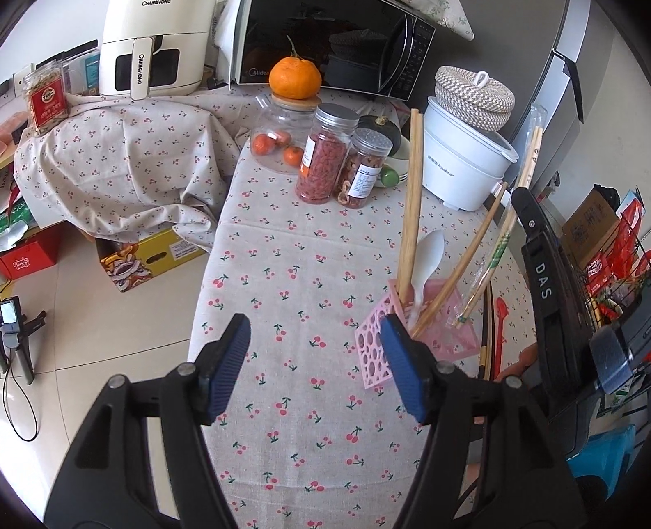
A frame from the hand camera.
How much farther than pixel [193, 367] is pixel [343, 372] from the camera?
17.1 centimeters

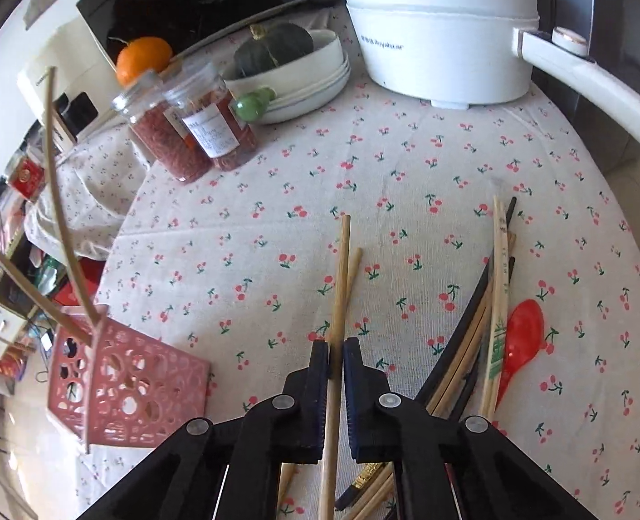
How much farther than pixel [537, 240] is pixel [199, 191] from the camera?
13.5 centimeters

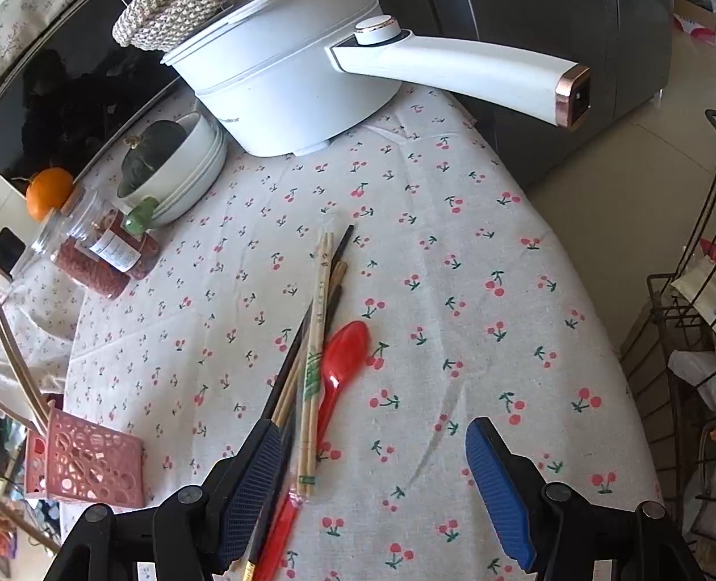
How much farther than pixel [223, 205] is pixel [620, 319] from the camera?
6.0 centimeters

